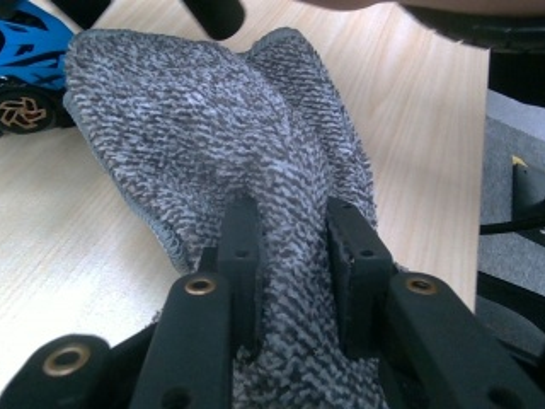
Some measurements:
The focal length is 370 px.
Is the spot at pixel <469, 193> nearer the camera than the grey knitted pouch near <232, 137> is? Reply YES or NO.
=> NO
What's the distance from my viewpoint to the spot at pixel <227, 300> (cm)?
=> Roughly 6.6 cm.
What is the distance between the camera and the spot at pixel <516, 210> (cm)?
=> 115.1 cm from the camera.
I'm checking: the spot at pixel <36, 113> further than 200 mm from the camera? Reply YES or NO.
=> NO
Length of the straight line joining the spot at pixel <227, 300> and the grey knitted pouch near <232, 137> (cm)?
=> The distance is about 5.3 cm.
